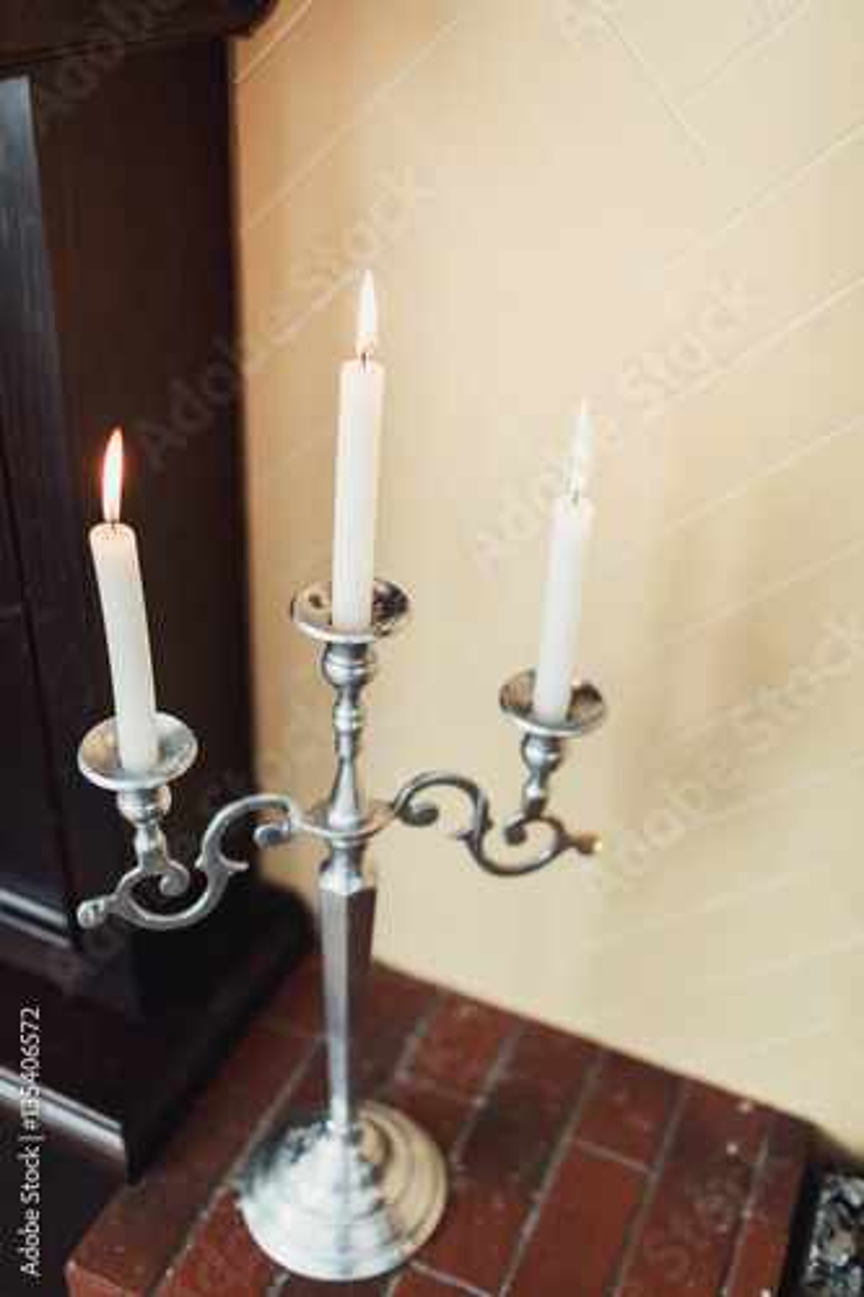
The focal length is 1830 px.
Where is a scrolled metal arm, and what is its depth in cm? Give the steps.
Pixel: (175, 870)
Endpoints: (79, 914), (291, 802)
Apparent size = sqrt((291 - 79)^2 + (914 - 802)^2) = 240 px
Real size ≈ 11.8 cm
Depth = focal length * real size / apparent size = 1830 * 11.8 / 240 = 90.0 cm
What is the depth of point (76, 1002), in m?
1.18
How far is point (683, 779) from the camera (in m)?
1.11
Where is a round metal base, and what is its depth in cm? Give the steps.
Pixel: (343, 1194)
Endpoints: (245, 1210), (444, 1176)
Apparent size = sqrt((444 - 245)^2 + (1210 - 1176)^2) = 202 px
Real size ≈ 12.2 cm
Depth = focal length * real size / apparent size = 1830 * 12.2 / 202 = 110.5 cm
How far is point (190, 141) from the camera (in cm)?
99.2
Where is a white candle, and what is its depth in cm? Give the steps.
Pixel: (356, 475)
Endpoints: (348, 631), (369, 273)
Apparent size = sqrt((369 - 348)^2 + (631 - 273)^2) = 359 px
Real size ≈ 16.4 cm
Depth = focal length * real size / apparent size = 1830 * 16.4 / 359 = 83.6 cm
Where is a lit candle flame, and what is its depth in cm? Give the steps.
Pixel: (579, 452)
Endpoints: (574, 499), (585, 403)
Apparent size = sqrt((585 - 574)^2 + (499 - 403)^2) = 97 px
Real size ≈ 4.6 cm
Depth = focal length * real size / apparent size = 1830 * 4.6 / 97 = 86.8 cm
